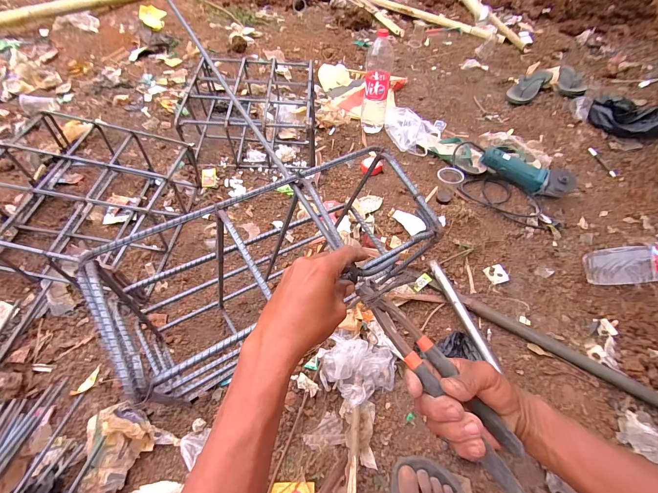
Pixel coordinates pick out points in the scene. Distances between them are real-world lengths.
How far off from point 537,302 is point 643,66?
1.532m

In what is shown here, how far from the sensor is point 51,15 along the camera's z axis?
1.527 metres

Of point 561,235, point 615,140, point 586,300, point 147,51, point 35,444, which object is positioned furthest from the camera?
point 147,51

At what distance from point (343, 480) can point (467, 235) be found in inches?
25.94

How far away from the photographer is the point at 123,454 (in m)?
0.515

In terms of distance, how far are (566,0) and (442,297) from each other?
6.936 feet

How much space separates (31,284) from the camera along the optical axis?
720 mm

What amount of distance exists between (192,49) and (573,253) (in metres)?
1.658

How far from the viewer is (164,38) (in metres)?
1.451

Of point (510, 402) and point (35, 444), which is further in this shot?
point (35, 444)

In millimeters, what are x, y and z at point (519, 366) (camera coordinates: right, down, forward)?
(393, 247, 629)

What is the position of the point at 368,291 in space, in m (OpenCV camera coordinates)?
(0.044, 0.050, 0.339)

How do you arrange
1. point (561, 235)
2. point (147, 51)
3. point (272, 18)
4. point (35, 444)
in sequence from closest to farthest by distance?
1. point (35, 444)
2. point (561, 235)
3. point (147, 51)
4. point (272, 18)

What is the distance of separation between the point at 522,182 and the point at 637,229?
0.325m

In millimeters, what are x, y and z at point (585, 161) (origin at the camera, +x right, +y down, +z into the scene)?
(881, -293, 1051)

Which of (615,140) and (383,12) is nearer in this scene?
(615,140)

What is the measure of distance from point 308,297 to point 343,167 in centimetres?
81.6

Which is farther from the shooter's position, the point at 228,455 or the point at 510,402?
the point at 510,402

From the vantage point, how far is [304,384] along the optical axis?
606mm

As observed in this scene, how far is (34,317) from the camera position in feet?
2.166

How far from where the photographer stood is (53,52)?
4.546ft

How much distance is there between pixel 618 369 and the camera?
0.632 metres

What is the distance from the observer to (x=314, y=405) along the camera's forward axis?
1.973 feet
